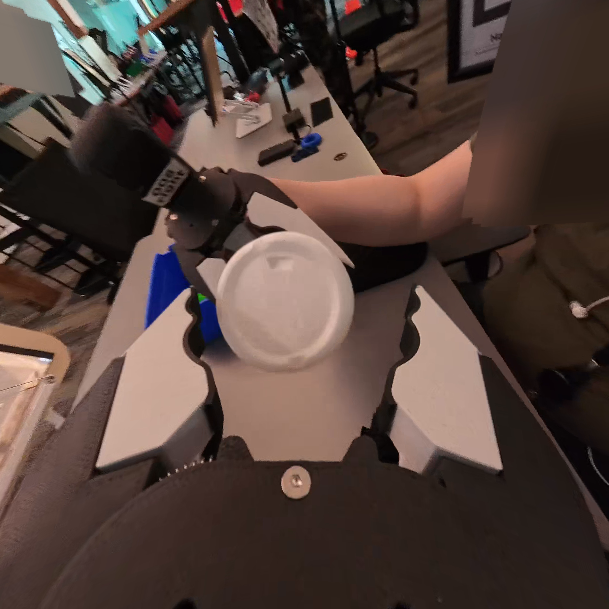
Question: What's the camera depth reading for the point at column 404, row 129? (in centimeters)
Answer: 183.9

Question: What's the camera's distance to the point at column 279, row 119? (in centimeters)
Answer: 103.4

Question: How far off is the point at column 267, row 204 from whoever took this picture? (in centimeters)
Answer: 20.7

